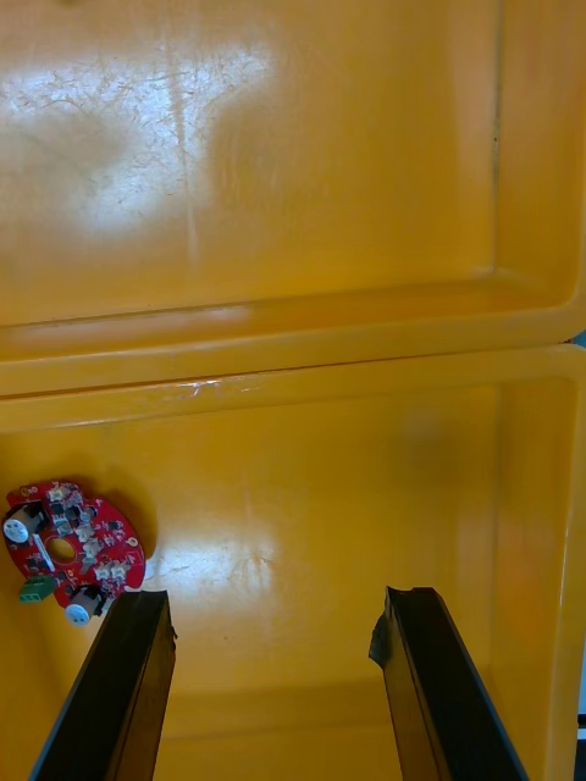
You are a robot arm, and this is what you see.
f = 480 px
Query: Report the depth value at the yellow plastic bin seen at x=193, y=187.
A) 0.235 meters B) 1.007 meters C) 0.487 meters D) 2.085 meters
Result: A
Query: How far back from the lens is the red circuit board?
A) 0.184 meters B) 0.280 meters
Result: B
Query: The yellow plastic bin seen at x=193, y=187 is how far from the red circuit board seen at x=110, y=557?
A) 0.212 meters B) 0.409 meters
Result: A
